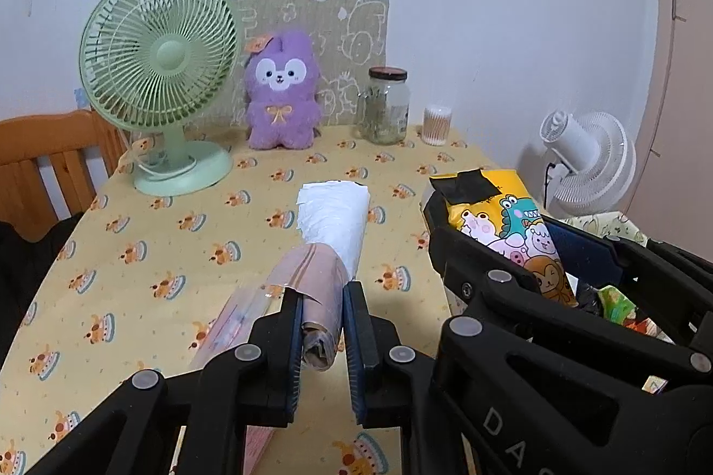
If the image's left-right axis were kept as is, which side of the green fan would the purple plush be on: right or left? Answer: right
If you stood opposite the camera facing the lens, which side is the green fan on, left or right? Answer: right
Would a stick that only spans the distance from the camera to the green fan be long enough to touch the purple plush from the camera? Answer: no
If a sensor reports each object's distance from the lens in meters, which reading would be lower, the green fan or the purple plush? Answer: the green fan
